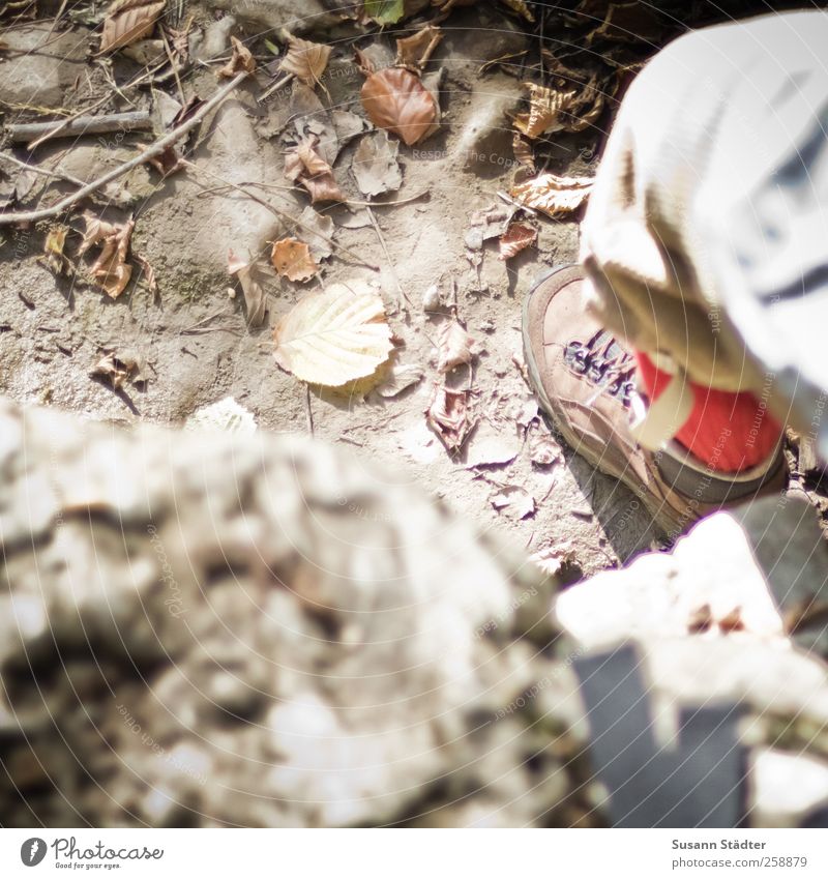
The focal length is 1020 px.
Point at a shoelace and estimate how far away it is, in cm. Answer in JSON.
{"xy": [603, 365], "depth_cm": 84.2}
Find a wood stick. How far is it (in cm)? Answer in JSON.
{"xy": [83, 125], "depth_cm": 81.5}
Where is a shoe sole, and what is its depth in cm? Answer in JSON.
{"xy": [572, 435], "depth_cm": 82.7}
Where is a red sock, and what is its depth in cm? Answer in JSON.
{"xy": [718, 422], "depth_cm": 79.0}
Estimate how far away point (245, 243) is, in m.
0.80
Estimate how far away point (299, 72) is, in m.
0.82
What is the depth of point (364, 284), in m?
0.81
